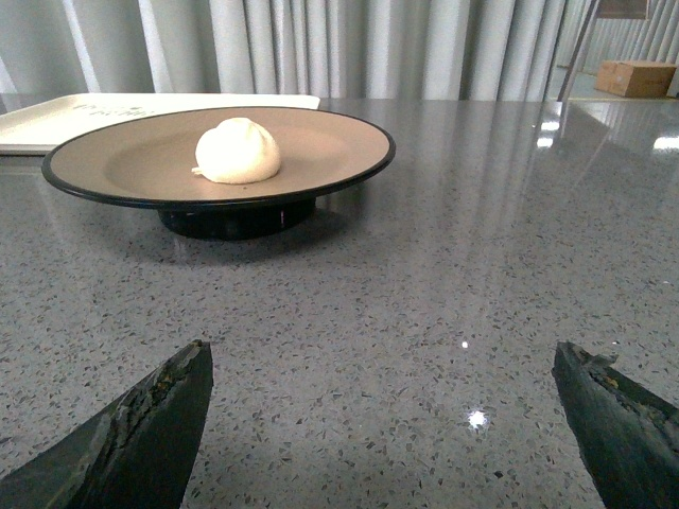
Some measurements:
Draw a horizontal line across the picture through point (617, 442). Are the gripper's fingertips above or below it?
above
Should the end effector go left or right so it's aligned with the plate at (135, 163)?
left
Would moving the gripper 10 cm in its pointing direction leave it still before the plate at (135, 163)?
yes
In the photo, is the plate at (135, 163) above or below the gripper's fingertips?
above
